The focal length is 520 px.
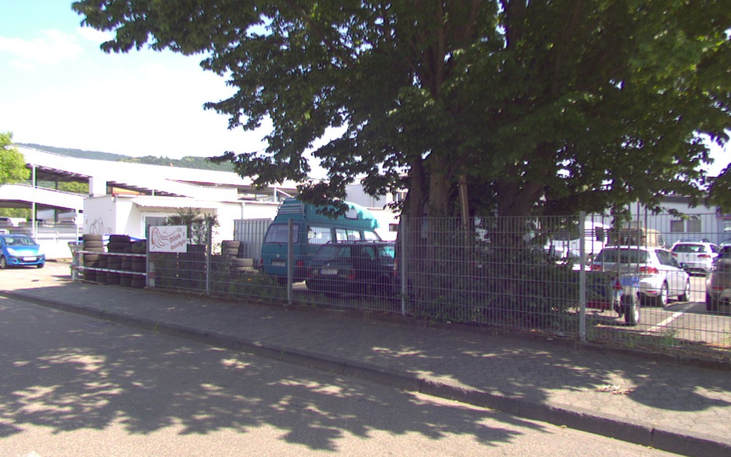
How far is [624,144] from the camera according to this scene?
8.07m

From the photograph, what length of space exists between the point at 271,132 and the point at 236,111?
4.08 feet

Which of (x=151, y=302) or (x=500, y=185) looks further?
(x=151, y=302)

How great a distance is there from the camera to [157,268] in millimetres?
12316

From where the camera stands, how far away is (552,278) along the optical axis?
8431 mm

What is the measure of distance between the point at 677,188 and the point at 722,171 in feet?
3.56

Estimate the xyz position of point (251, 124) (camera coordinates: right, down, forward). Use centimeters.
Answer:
(-235, -208, 1049)

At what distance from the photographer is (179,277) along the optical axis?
12340 millimetres

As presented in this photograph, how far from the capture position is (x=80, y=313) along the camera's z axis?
32.5ft

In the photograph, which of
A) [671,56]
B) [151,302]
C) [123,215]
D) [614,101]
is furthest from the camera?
[123,215]

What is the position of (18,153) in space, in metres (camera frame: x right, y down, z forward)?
(-23.73, -4.97, 33.75)

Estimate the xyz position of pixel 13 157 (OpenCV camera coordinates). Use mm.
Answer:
(-23968, -4671, 33558)

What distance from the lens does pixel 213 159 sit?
1002 centimetres

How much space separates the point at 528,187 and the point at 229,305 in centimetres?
581

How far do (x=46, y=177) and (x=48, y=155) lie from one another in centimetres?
829

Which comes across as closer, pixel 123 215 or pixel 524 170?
pixel 524 170

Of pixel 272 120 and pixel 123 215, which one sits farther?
pixel 123 215

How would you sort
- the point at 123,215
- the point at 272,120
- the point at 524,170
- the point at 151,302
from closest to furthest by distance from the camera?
the point at 524,170
the point at 151,302
the point at 272,120
the point at 123,215

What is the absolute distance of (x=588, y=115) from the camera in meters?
6.25

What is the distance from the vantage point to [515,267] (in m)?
8.36

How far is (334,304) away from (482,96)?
4500 millimetres

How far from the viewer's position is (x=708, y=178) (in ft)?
22.3

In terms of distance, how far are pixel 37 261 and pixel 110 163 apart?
30740 mm
